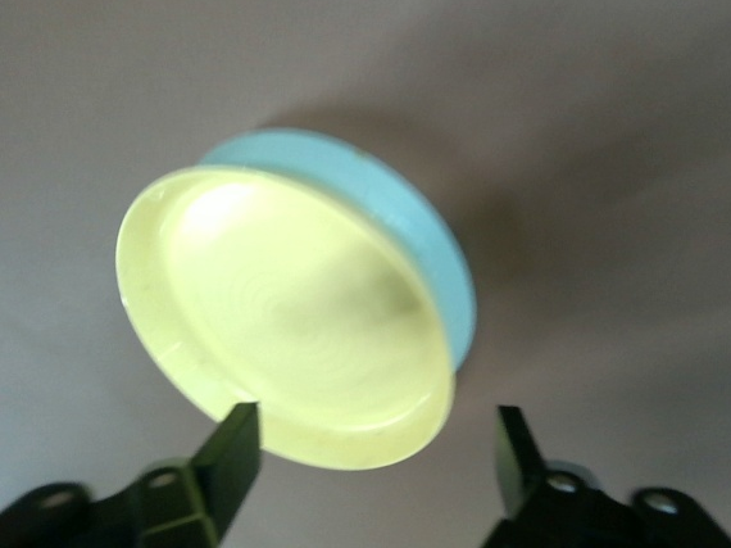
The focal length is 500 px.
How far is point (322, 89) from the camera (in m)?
0.218
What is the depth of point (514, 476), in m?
0.118
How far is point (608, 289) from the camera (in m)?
0.220
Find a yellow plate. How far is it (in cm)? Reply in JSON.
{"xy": [266, 294], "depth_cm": 24.0}
